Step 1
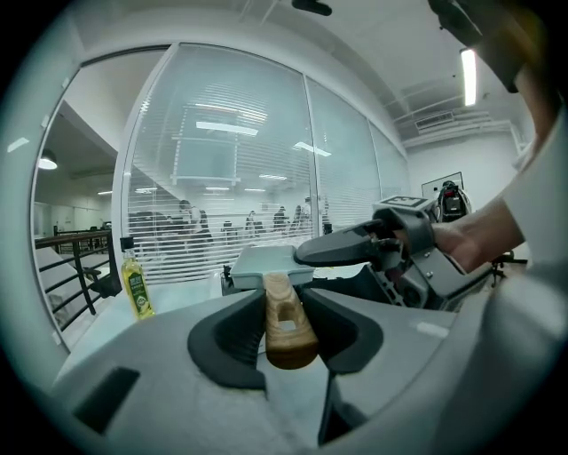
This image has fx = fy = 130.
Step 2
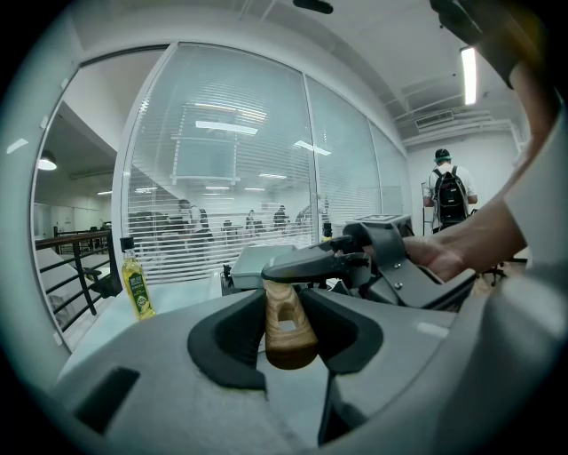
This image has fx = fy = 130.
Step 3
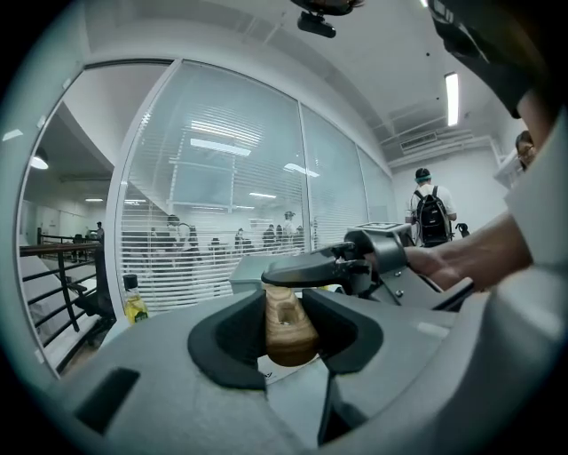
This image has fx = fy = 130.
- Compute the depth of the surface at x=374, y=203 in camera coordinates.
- 169.8 centimetres
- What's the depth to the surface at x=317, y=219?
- 98.9 centimetres
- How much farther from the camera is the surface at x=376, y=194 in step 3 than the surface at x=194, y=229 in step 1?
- 124.7 centimetres
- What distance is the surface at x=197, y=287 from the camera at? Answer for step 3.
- 53.1 centimetres
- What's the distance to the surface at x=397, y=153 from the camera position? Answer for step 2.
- 179.5 centimetres
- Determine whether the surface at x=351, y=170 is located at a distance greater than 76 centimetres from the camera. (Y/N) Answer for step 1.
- Y
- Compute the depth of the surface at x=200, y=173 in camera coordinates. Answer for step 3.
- 58.0 centimetres
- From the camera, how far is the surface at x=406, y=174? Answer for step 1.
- 207.2 centimetres
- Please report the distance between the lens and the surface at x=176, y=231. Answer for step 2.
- 51.4 centimetres
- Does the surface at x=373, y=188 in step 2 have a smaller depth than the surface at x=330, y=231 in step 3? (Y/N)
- N
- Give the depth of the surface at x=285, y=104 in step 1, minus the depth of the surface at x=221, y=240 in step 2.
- 12.1 centimetres
